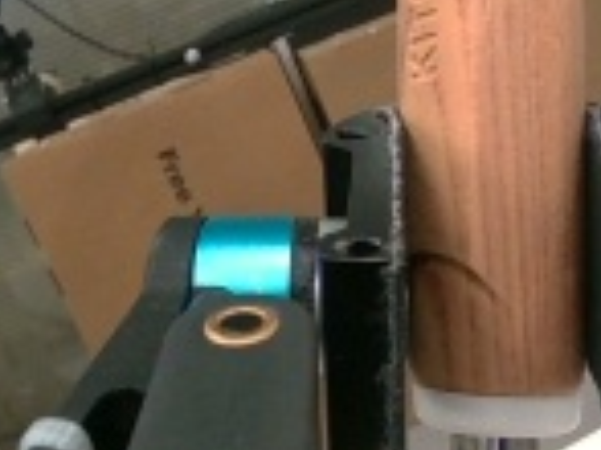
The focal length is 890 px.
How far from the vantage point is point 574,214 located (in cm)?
9.4

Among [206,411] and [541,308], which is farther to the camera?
[541,308]

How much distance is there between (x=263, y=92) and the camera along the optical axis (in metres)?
1.997

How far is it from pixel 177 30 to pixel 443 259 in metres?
2.874

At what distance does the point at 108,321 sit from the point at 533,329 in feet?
6.618

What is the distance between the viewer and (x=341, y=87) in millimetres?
2008

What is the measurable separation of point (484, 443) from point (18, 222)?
2.987 metres

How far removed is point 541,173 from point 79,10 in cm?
290.4

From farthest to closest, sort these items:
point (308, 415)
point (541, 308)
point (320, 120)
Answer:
point (320, 120), point (541, 308), point (308, 415)

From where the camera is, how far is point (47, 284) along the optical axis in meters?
3.012

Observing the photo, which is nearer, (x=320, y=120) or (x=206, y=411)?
(x=206, y=411)

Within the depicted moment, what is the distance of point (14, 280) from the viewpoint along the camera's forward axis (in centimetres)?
297.9

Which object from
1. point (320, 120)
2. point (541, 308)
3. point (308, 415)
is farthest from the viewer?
point (320, 120)

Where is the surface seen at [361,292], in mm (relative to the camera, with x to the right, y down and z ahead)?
(5, 6, 75)

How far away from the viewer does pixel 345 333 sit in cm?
7.6

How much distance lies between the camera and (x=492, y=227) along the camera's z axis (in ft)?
0.305

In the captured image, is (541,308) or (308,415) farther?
(541,308)

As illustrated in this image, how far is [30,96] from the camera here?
3.977 feet

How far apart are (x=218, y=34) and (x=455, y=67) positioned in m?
1.156

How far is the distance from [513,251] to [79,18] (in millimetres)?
2903

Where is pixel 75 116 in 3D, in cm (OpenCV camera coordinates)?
(-30.1, -15.0, 124.1)

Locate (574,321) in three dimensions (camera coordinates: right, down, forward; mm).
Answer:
(29, 10, 94)

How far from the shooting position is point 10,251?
295.4 centimetres
